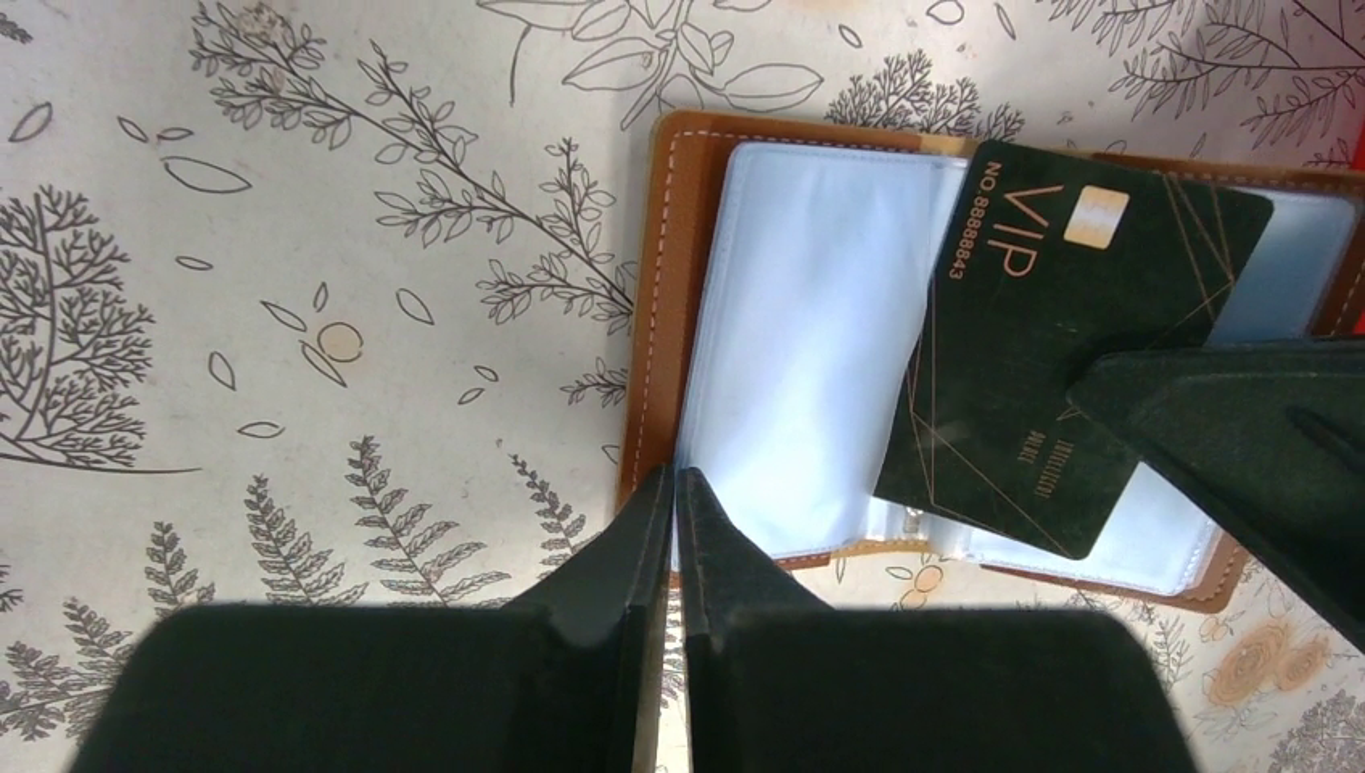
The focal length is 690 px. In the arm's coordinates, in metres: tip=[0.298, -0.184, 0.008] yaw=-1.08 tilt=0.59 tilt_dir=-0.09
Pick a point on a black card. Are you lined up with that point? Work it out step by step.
Black card: at (1096, 250)
Going straight down, the gripper lands at: (667, 469)
Gap right in the image ≈ 0.082 m
Gap up in the image ≈ 0.048 m
Image right, in the arm's axes = (cos(yaw), sin(yaw)) = (cos(-1.08), sin(-1.08)) = (0.471, -0.882)
Image up, in the arm's axes = (-sin(yaw), cos(yaw)) = (0.882, 0.471)
Move = gap right * image right + gap up * image up = 0.082 * (0.471, -0.882) + 0.048 * (0.882, 0.471) = (0.081, -0.050) m
Target = tip + move = (0.298, -0.184) + (0.081, -0.050) = (0.379, -0.234) m
Distance to move = sqrt(0.081^2 + (-0.050)^2) = 0.095 m
Lined up (within 0.02 m)? 0.095 >= 0.02, so no
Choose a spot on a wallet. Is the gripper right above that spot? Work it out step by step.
Wallet: at (894, 189)
Going straight down, the gripper lands at: (667, 469)
Gap right in the image ≈ 0.045 m
Gap up in the image ≈ 0.060 m
Image right, in the arm's axes = (cos(yaw), sin(yaw)) = (cos(-1.08), sin(-1.08)) = (0.471, -0.882)
Image up, in the arm's axes = (-sin(yaw), cos(yaw)) = (0.882, 0.471)
Move = gap right * image right + gap up * image up = 0.045 * (0.471, -0.882) + 0.060 * (0.882, 0.471) = (0.074, -0.011) m
Target = tip + move = (0.298, -0.184) + (0.074, -0.011) = (0.372, -0.195) m
Distance to move = sqrt(0.074^2 + (-0.011)^2) = 0.075 m
Lined up (within 0.02 m)? 0.075 >= 0.02, so no
